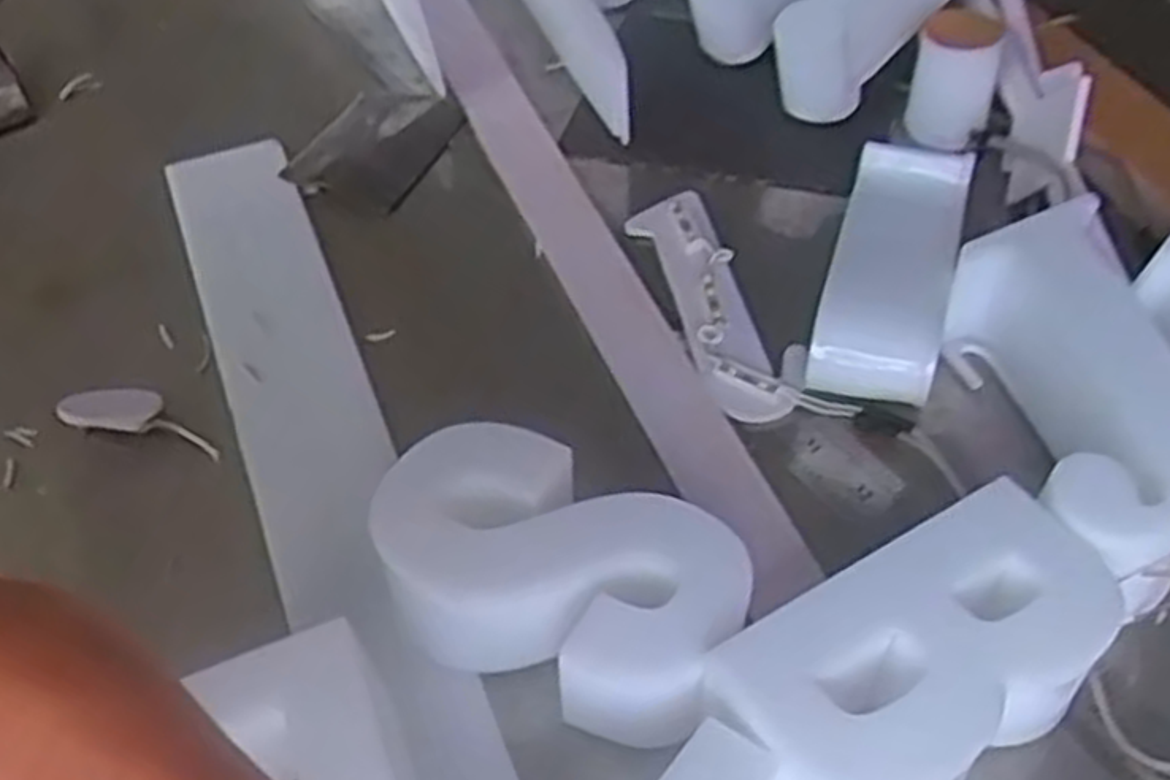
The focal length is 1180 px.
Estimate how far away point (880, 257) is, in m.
0.42
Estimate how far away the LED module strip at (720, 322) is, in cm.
44.8
